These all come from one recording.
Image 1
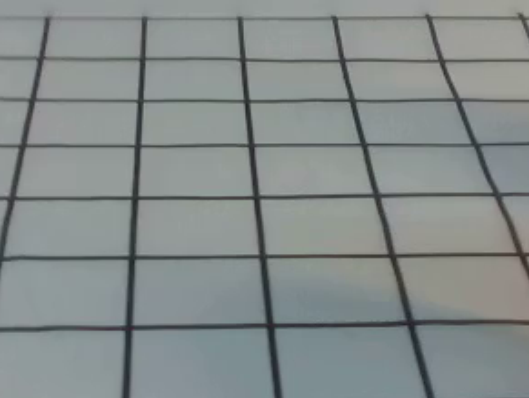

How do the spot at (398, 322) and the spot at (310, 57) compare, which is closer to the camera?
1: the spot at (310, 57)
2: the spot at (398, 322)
2: the spot at (398, 322)
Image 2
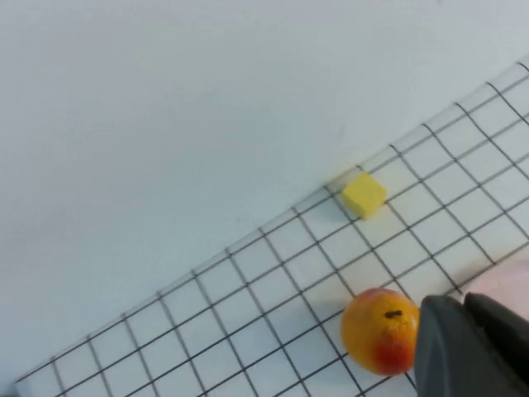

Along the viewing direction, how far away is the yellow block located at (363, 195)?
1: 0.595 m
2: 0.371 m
1: 0.595 m
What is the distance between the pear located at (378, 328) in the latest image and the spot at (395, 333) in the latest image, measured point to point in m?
0.016 m
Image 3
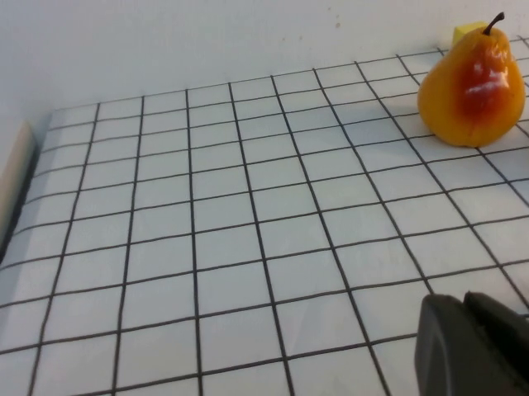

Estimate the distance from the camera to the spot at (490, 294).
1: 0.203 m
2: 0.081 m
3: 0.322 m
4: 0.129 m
3: 0.322 m
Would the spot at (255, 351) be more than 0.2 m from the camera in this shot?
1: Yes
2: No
1: Yes
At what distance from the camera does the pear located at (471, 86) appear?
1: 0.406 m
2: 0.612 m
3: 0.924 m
1: 0.406 m
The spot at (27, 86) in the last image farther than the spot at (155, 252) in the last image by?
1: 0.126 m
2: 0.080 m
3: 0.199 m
3: 0.199 m
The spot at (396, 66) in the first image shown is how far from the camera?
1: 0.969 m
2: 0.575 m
2: 0.575 m
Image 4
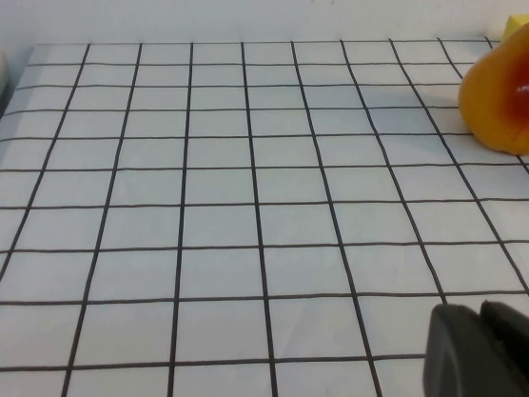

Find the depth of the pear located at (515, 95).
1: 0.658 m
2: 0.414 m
2: 0.414 m
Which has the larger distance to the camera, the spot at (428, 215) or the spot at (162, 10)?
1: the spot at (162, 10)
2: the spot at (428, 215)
1: the spot at (162, 10)
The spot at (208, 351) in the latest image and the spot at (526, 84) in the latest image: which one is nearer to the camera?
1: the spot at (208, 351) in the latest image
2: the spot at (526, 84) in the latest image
1: the spot at (208, 351) in the latest image
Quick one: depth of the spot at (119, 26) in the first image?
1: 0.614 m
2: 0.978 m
1: 0.614 m
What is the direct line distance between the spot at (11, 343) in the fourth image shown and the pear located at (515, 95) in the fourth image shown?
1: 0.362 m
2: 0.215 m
1: 0.362 m
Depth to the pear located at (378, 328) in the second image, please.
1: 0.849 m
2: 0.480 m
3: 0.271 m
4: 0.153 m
2: 0.480 m
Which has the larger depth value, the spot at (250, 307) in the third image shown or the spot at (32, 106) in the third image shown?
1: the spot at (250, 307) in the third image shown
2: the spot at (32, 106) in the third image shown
2: the spot at (32, 106) in the third image shown
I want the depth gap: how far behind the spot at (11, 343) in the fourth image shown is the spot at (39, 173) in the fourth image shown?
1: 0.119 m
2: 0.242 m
1: 0.119 m
